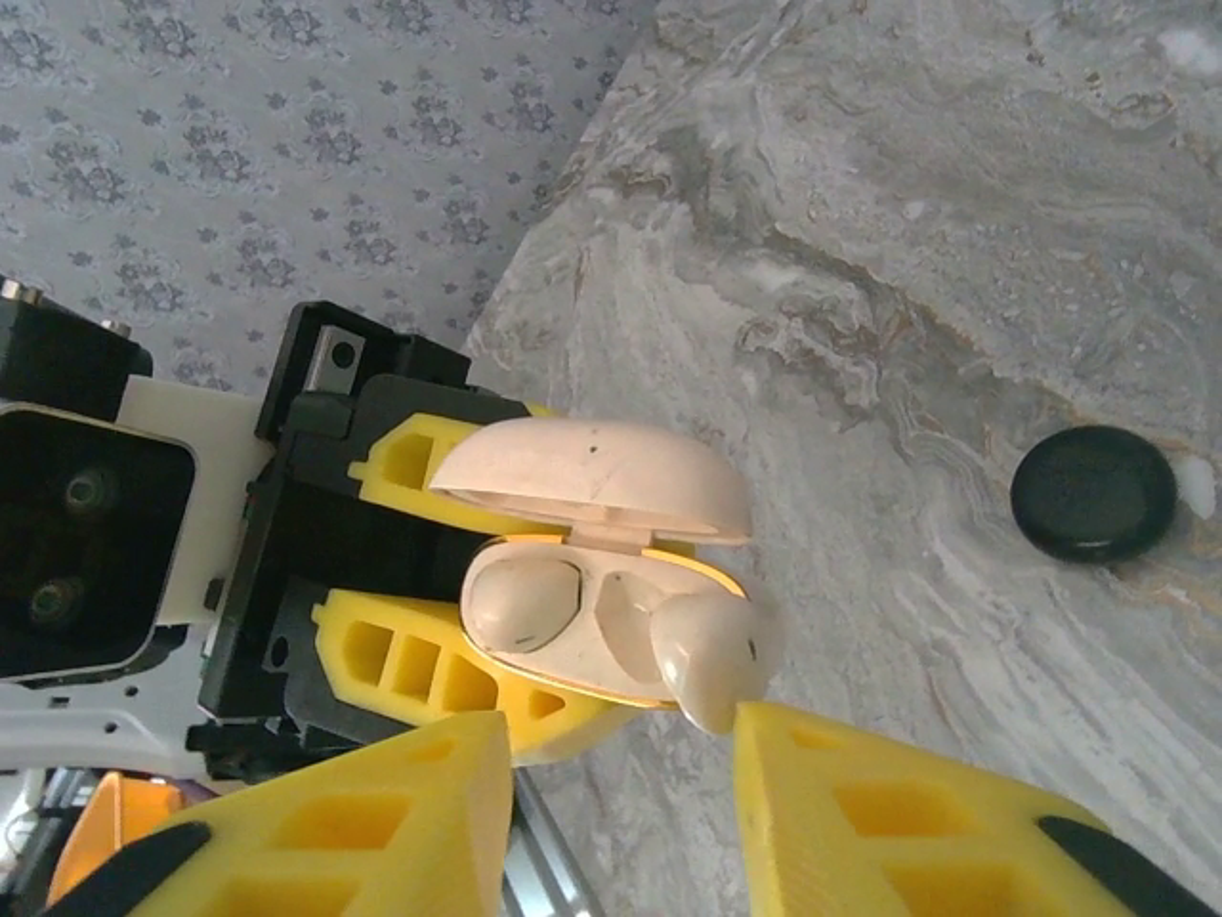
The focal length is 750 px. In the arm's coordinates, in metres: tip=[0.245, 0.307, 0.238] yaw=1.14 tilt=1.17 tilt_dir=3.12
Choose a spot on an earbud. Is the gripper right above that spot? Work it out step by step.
Earbud: at (524, 600)
Spot straight below the gripper: (1114, 839)
Offset right in the picture: about -0.018 m
Offset up in the picture: about 0.022 m
Picture right, in the arm's axes = (cos(yaw), sin(yaw)) = (cos(1.14), sin(1.14)) = (0.418, 0.909)
Picture up, in the arm's axes = (-sin(yaw), cos(yaw)) = (-0.909, 0.418)
Move = offset right * picture right + offset up * picture up = -0.018 * (0.418, 0.909) + 0.022 * (-0.909, 0.418) = (-0.028, -0.007) m
Goal = tip + move = (0.245, 0.307) + (-0.028, -0.007) = (0.217, 0.300) m
Length of the move = sqrt((-0.028)^2 + (-0.007)^2) = 0.029 m
Lined up (within 0.02 m)? 0.029 >= 0.02, so no
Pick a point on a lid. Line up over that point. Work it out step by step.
Lid: at (545, 469)
Spot straight below the gripper: (1114, 839)
Offset right in the picture: about -0.006 m
Offset up in the picture: about 0.038 m
Picture right, in the arm's axes = (cos(yaw), sin(yaw)) = (cos(1.14), sin(1.14)) = (0.418, 0.909)
Picture up, in the arm's axes = (-sin(yaw), cos(yaw)) = (-0.909, 0.418)
Move = offset right * picture right + offset up * picture up = -0.006 * (0.418, 0.909) + 0.038 * (-0.909, 0.418) = (-0.037, 0.010) m
Goal = tip + move = (0.245, 0.307) + (-0.037, 0.010) = (0.208, 0.317) m
Length of the move = sqrt((-0.037)^2 + 0.010^2) = 0.038 m
Lined up already (within 0.02 m)? 0.038 >= 0.02, so no
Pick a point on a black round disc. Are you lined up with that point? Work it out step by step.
Black round disc: at (1093, 491)
Spot straight below the gripper: (1114, 839)
Offset right in the picture: about 0.032 m (measured parallel to the ground, though from here the point appears left of the landing spot)
Offset up in the picture: about 0.101 m
Picture right, in the arm's axes = (cos(yaw), sin(yaw)) = (cos(1.14), sin(1.14)) = (0.418, 0.909)
Picture up, in the arm's axes = (-sin(yaw), cos(yaw)) = (-0.909, 0.418)
Move = offset right * picture right + offset up * picture up = 0.032 * (0.418, 0.909) + 0.101 * (-0.909, 0.418) = (-0.078, 0.071) m
Goal = tip + move = (0.245, 0.307) + (-0.078, 0.071) = (0.167, 0.378) m
Length of the move = sqrt((-0.078)^2 + 0.071^2) = 0.105 m
Lined up (within 0.02 m)? 0.105 >= 0.02, so no
